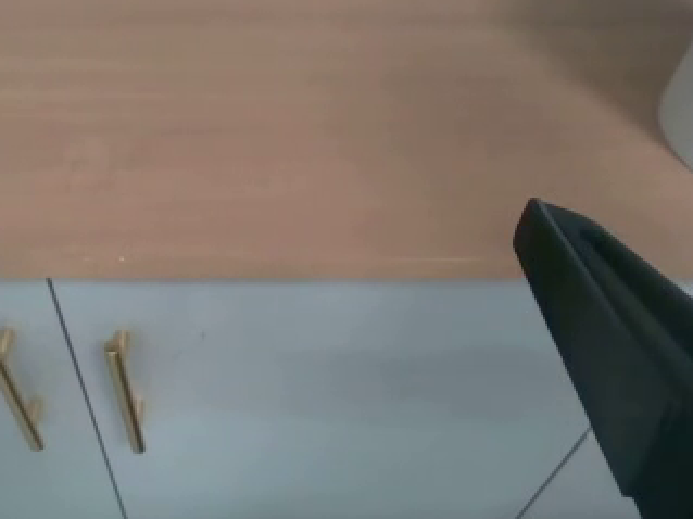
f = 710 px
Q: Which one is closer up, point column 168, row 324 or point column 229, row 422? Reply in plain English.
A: I'd say point column 168, row 324.
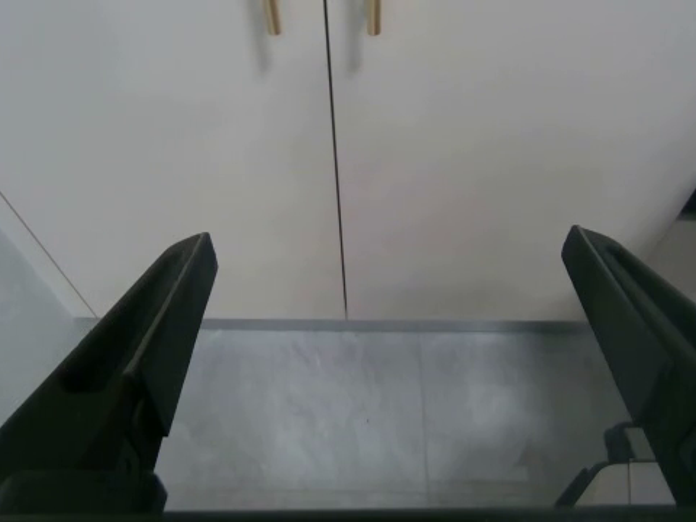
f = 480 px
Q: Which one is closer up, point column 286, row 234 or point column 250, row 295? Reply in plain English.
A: I'd say point column 286, row 234.
